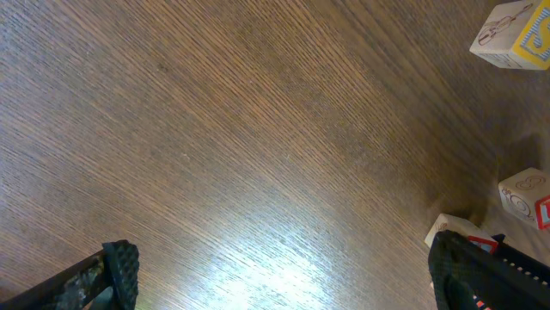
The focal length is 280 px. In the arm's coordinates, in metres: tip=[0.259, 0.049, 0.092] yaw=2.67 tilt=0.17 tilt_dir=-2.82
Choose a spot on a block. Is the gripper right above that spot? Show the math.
Block: at (524, 189)
Where the gripper would land: (256, 154)
Error right in the image ≈ 0.204 m
Error up in the image ≈ -0.028 m
Image right, in the arm's axes = (cos(yaw), sin(yaw)) = (cos(2.67), sin(2.67)) = (-0.891, 0.454)
Image up, in the arm's axes = (-sin(yaw), cos(yaw)) = (-0.454, -0.891)
Move = error right · image right + error up · image up = 0.204 · (-0.891, 0.454) + (-0.028) · (-0.454, -0.891) = (-0.169, 0.118) m
New position = tip + move = (0.259, 0.049) + (-0.169, 0.118) = (0.090, 0.167) m
Length of the move = √((-0.169)² + 0.118²) = 0.206 m
Lined up (within 0.02 m)? 0.206 ≥ 0.02, so no
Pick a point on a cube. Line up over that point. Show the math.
Cube: at (448, 222)
Where the gripper would land: (256, 154)
Error right in the image ≈ 0.158 m
Error up in the image ≈ -0.064 m
Image right, in the arm's axes = (cos(yaw), sin(yaw)) = (cos(2.67), sin(2.67)) = (-0.891, 0.454)
Image up, in the arm's axes = (-sin(yaw), cos(yaw)) = (-0.454, -0.891)
Move = error right · image right + error up · image up = 0.158 · (-0.891, 0.454) + (-0.064) · (-0.454, -0.891) = (-0.112, 0.129) m
New position = tip + move = (0.259, 0.049) + (-0.112, 0.129) = (0.147, 0.178) m
Length of the move = √((-0.112)² + 0.129²) = 0.171 m
Lined up already (within 0.02 m)? 0.171 ≥ 0.02, so no
